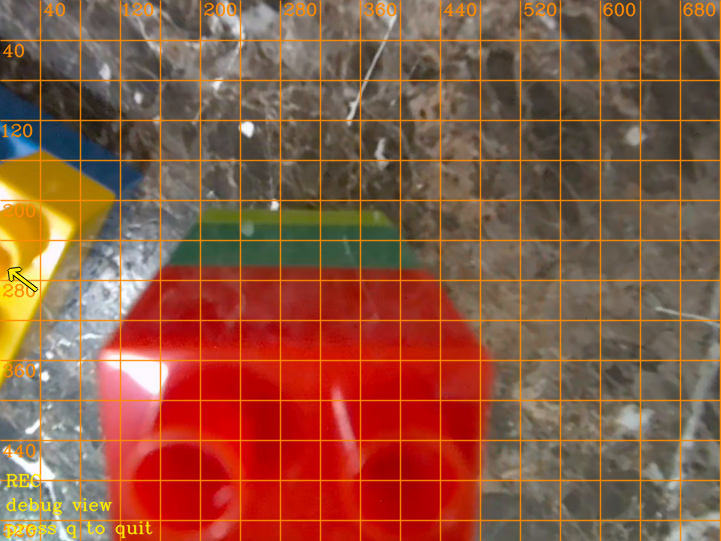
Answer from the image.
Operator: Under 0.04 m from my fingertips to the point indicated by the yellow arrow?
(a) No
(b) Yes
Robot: (a) No
